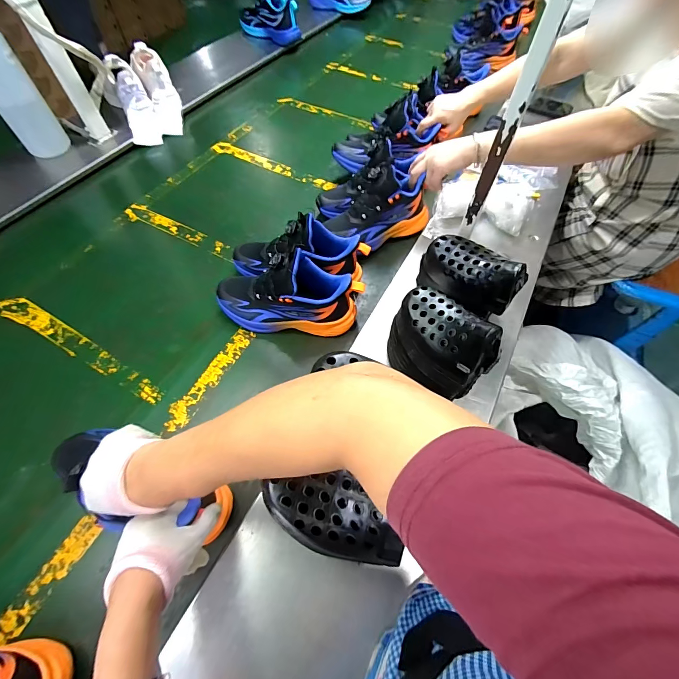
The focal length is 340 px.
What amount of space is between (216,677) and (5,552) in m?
0.320

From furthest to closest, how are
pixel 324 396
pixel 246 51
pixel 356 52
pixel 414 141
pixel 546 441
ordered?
1. pixel 246 51
2. pixel 356 52
3. pixel 546 441
4. pixel 414 141
5. pixel 324 396

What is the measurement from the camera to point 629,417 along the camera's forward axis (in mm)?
795

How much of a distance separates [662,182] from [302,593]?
986 mm

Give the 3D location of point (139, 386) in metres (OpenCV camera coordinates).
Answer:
(-0.321, 0.075, 0.541)

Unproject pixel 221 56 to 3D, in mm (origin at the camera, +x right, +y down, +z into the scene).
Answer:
(-521, -1244, 1484)

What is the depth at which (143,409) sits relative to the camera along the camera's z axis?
20.44 inches

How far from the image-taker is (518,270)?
0.431 m

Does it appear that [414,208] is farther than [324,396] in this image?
Yes

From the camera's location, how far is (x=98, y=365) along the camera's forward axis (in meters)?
0.558

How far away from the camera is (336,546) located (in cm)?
30.8

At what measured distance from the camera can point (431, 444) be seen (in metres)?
0.157

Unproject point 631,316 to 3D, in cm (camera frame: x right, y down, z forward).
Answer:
(104.1, -8.1, 120.4)

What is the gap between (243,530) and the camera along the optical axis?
41.8 cm

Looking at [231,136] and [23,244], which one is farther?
[231,136]

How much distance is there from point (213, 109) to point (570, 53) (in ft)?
3.152

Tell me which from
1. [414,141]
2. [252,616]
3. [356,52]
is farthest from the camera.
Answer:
[356,52]

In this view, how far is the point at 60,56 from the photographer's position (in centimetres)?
74.0

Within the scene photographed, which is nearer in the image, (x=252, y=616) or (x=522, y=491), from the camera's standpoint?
(x=522, y=491)

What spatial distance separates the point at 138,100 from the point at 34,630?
1.125m

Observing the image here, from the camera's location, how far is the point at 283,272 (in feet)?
1.664

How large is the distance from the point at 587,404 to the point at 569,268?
375 millimetres

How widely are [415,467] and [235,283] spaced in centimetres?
49.2
